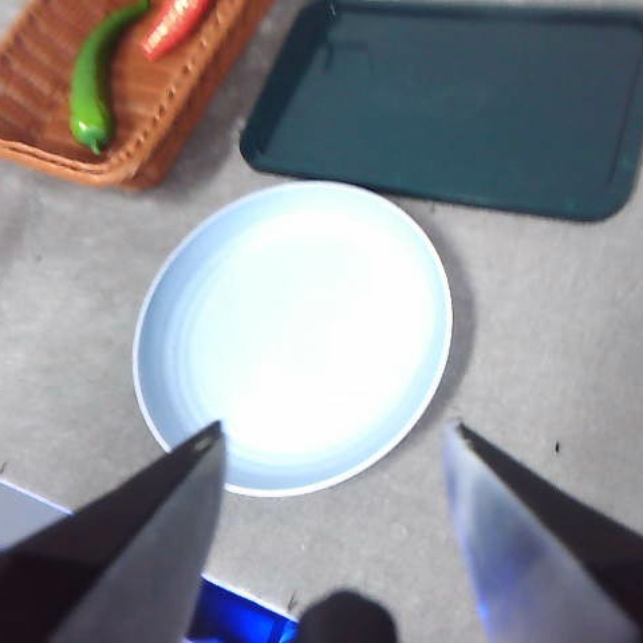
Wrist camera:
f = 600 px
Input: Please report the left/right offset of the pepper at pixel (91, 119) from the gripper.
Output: Approximately 17.9 cm to the left.
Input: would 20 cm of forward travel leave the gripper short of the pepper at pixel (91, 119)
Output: yep
